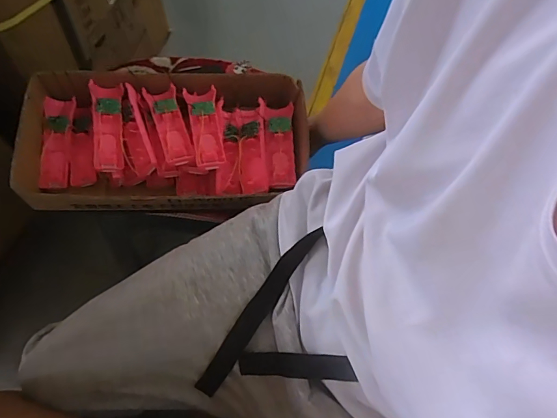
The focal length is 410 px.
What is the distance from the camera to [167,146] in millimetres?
621

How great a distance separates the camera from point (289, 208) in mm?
451

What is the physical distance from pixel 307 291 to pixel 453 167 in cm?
20.9

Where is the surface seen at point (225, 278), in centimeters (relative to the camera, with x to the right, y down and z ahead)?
(-6.0, 7.9, 45.9)

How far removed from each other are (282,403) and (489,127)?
1.175 ft

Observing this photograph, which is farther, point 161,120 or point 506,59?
point 161,120

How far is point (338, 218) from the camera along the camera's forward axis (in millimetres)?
387

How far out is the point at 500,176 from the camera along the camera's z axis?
210 millimetres

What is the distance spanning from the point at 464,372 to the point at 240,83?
53.5 centimetres

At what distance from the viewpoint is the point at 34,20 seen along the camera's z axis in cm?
75.3

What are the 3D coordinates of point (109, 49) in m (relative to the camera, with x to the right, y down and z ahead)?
(-0.430, -0.405, 1.018)

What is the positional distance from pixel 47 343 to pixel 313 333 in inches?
14.09

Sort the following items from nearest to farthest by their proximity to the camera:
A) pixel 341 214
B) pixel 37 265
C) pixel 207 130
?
pixel 341 214
pixel 207 130
pixel 37 265

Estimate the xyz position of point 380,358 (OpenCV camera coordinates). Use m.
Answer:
(0.084, 0.124, 0.348)

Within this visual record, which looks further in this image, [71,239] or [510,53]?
[71,239]

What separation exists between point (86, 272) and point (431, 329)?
105.8cm

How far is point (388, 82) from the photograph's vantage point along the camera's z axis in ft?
0.932

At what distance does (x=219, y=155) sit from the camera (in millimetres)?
615

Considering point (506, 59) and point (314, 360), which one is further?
point (314, 360)

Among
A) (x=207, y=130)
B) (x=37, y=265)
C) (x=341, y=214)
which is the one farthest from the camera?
(x=37, y=265)

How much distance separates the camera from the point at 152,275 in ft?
1.616

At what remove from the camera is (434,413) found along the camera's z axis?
0.310 metres

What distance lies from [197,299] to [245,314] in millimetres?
57
